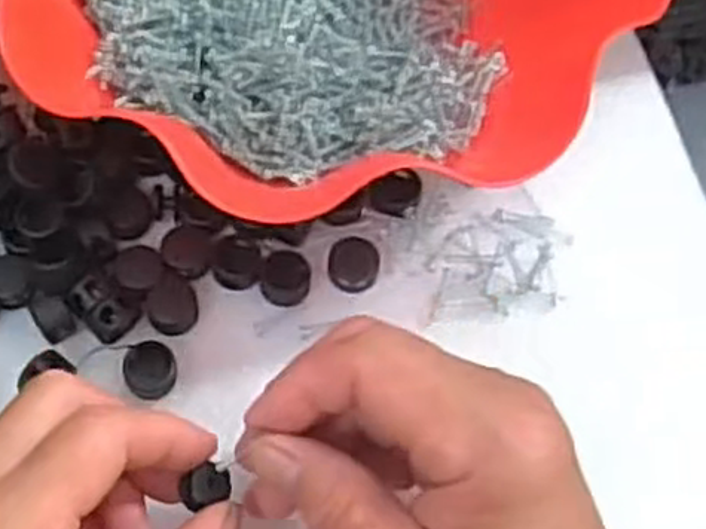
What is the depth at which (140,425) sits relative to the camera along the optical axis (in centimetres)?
25.9

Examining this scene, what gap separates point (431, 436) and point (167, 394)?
11.0 centimetres

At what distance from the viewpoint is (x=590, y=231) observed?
36.5 cm

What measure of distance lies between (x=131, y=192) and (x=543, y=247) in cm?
14.0

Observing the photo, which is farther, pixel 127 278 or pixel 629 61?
pixel 629 61

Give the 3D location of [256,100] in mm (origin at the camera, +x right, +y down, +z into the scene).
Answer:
(-33, -55, 346)

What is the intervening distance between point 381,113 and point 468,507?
0.15 meters

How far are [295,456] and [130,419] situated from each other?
0.142 feet

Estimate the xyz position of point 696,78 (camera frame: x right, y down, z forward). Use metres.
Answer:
(0.128, -0.071, 0.412)

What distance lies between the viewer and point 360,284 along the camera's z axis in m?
0.35

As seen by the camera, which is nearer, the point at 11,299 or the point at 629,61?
the point at 11,299

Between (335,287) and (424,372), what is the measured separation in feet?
0.34

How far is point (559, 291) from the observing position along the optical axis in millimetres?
351

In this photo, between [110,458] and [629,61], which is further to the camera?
[629,61]

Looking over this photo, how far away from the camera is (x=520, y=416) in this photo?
0.807 feet

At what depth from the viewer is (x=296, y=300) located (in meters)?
0.34

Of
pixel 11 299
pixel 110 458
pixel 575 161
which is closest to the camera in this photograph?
pixel 110 458

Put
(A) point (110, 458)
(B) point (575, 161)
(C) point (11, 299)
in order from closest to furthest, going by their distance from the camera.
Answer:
1. (A) point (110, 458)
2. (C) point (11, 299)
3. (B) point (575, 161)

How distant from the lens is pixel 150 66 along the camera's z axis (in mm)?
348

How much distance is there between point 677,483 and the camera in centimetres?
32.8

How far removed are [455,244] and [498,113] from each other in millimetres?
45

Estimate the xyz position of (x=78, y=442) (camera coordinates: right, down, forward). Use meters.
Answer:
(-0.066, 0.043, 0.243)

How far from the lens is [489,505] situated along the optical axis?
23.9 cm
